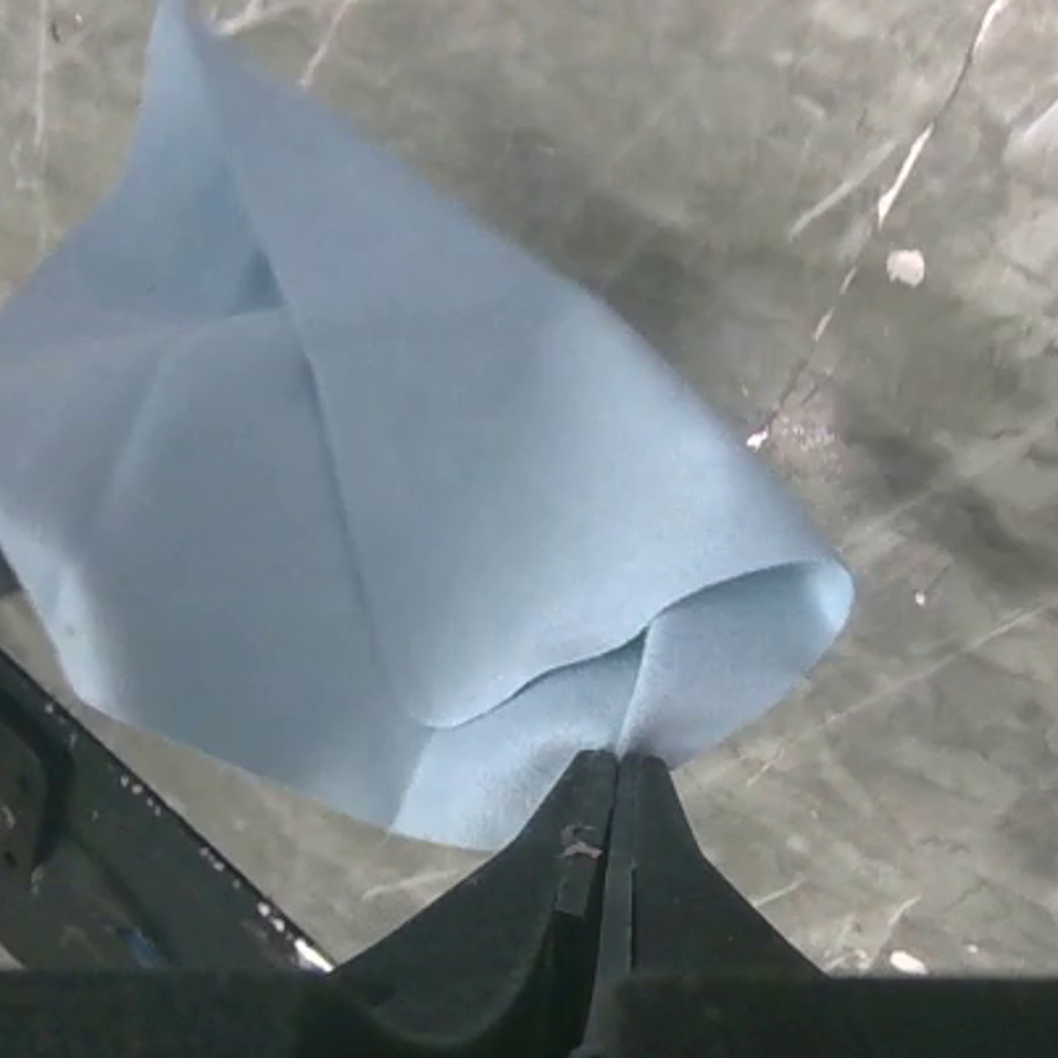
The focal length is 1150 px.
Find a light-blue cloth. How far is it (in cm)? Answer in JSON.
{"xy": [414, 559], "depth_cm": 14.3}
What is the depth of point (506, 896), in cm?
9.2
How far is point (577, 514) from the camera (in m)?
0.14
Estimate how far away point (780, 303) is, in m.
0.21
